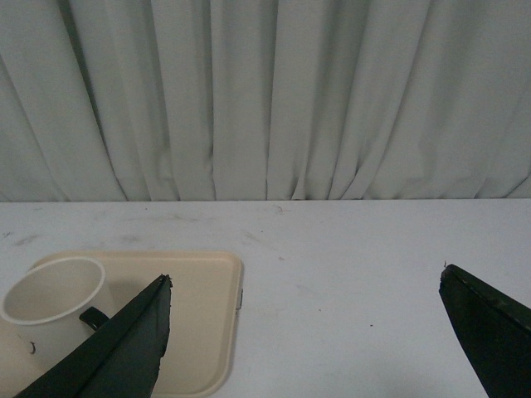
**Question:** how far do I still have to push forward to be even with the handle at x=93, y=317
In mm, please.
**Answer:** 127 mm forward.

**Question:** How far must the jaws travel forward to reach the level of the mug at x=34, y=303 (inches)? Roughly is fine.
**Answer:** The mug at x=34, y=303: 6 in.

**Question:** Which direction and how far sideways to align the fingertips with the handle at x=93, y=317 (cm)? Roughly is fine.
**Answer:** Roughly 16 cm left.

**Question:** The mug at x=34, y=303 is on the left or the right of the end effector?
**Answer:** I'm going with left.

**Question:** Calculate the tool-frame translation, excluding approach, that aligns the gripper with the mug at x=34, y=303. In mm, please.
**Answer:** The gripper should go 244 mm left and 185 mm down.

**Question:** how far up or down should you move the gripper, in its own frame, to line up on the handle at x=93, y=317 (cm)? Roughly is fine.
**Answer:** Move 17 cm down.

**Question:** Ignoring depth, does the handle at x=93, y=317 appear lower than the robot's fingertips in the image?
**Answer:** Yes.

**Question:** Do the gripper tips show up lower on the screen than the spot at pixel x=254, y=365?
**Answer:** No.

